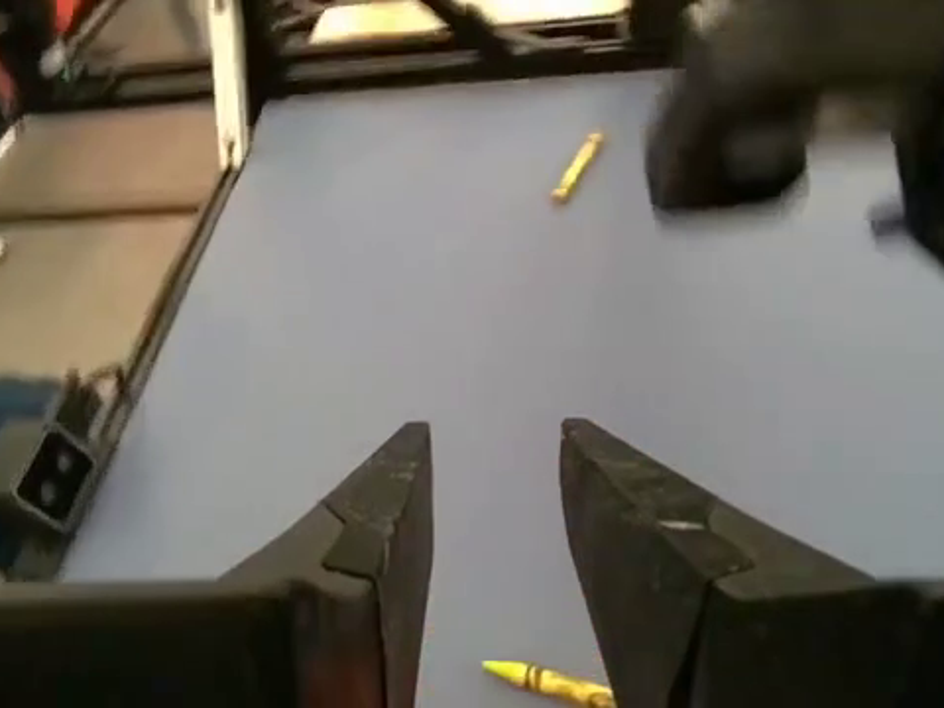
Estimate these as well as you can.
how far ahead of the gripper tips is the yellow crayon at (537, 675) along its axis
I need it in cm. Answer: 10.6
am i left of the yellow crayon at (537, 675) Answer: Yep
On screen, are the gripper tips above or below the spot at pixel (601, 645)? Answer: Above
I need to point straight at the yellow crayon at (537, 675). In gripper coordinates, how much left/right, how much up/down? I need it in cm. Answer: right 3.4, down 16.2
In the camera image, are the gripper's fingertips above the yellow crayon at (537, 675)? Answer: Yep
